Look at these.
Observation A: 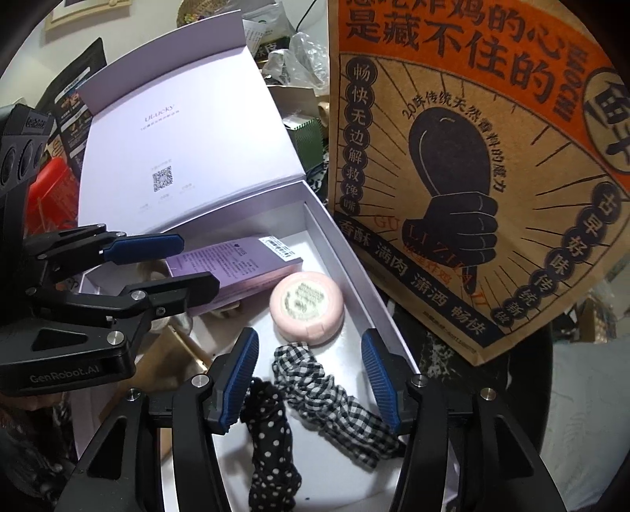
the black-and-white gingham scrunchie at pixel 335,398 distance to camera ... 0.12 meters.
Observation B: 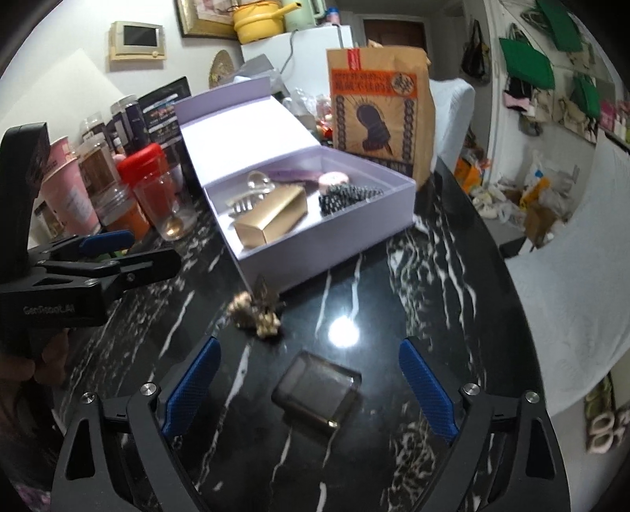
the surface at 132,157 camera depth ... 0.32 meters.
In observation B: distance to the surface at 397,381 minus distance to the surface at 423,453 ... 0.05 meters.
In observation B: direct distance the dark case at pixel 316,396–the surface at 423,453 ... 0.09 meters.
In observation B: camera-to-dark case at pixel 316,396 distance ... 0.13 meters.
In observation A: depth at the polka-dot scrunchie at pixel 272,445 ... 0.10 meters.
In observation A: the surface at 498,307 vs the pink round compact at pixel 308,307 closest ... The surface at 498,307.
